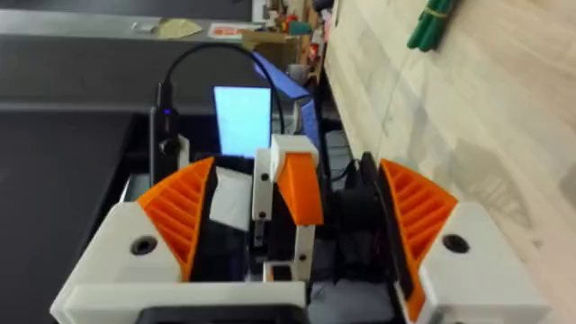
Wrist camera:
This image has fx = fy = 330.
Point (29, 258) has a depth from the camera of 2.438 meters.
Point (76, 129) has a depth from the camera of 3.482 meters.
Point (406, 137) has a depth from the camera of 0.421 meters.
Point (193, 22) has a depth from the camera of 3.648 meters.
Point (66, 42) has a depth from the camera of 3.275 meters.
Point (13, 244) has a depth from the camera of 2.511 meters.
